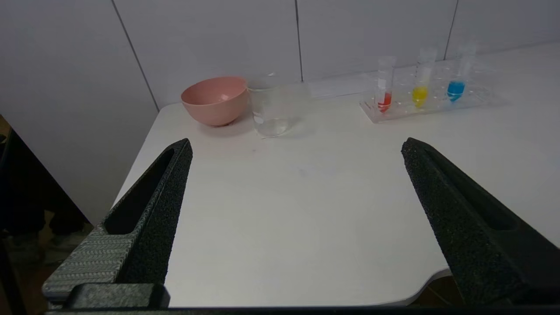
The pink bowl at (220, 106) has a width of 0.129 meters.
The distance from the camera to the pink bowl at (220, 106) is 0.562 meters.
